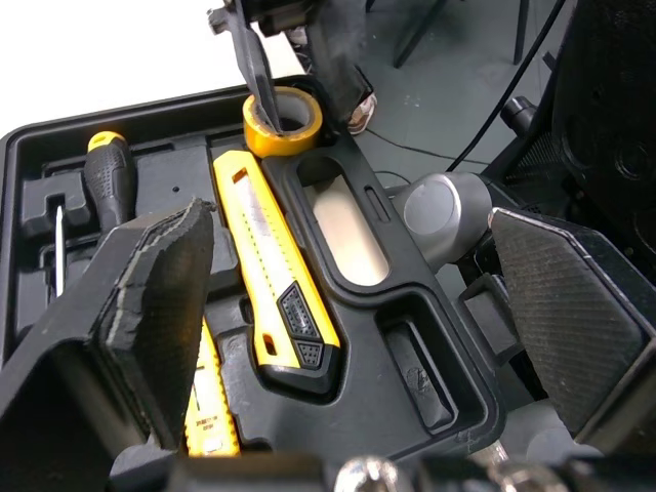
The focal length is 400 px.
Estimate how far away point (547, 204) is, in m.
0.363
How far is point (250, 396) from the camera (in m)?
0.171
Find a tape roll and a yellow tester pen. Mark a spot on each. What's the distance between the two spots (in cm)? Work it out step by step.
Tape roll: pixel (301, 118), depth ~ 24.5 cm
Yellow tester pen: pixel (297, 342), depth ~ 17.9 cm
Difference across the image ~ 12.1 cm
Depth difference = 24.5 - 17.9 = 6.6 cm
Total distance = sqrt(difference across the image**2 + depth difference**2) = sqrt(12.1**2 + 6.6**2) = 13.8 cm
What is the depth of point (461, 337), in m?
0.185
